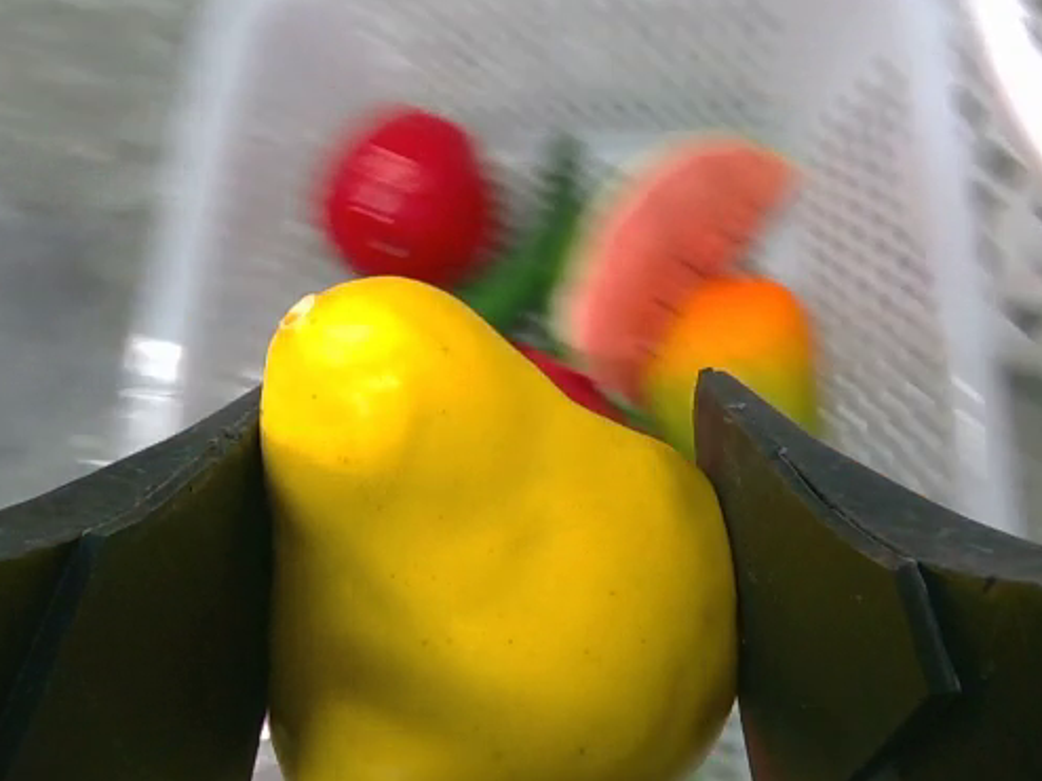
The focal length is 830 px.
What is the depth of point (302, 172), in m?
0.342
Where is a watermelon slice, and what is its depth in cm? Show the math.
Position in the image: (673, 226)
Edge pixels: (598, 202), (703, 280)
Span in pixels = √((703 − 598)² + (280 − 202)²) = 131 px
Physical span ≈ 5.2 cm
Depth = focal length × physical span / span in pixels = 830 × 5.2 / 131 = 32.9 cm
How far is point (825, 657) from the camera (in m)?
0.081
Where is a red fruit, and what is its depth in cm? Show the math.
Position in the image: (406, 191)
Edge pixels: (328, 182), (493, 206)
Span in pixels = √((493 − 328)² + (206 − 182)²) = 167 px
Physical span ≈ 6.5 cm
Depth = focal length × physical span / span in pixels = 830 × 6.5 / 167 = 32.3 cm
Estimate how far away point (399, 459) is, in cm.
9.9
